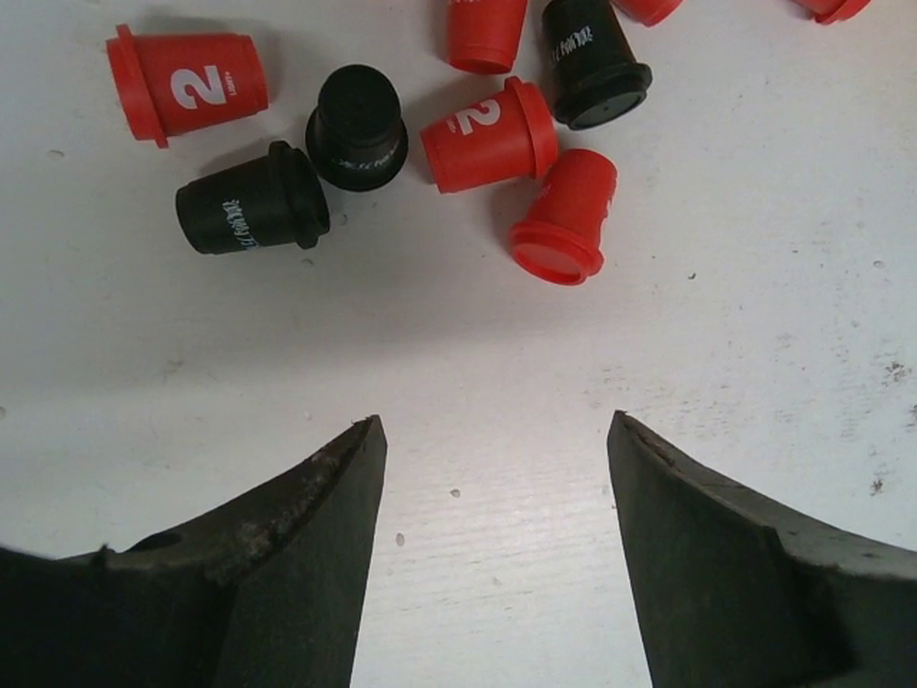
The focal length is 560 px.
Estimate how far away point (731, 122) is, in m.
0.24
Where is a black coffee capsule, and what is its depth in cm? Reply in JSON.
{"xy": [265, 201], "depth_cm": 17.8}
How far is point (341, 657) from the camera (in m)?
0.11
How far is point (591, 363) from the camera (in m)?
0.24
